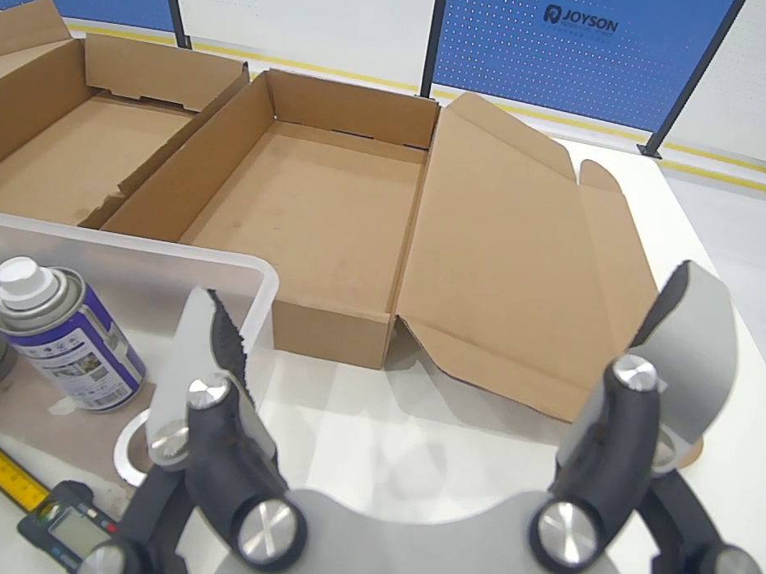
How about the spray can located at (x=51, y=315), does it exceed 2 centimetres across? Yes
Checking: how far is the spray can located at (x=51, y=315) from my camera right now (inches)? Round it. Around 7 inches
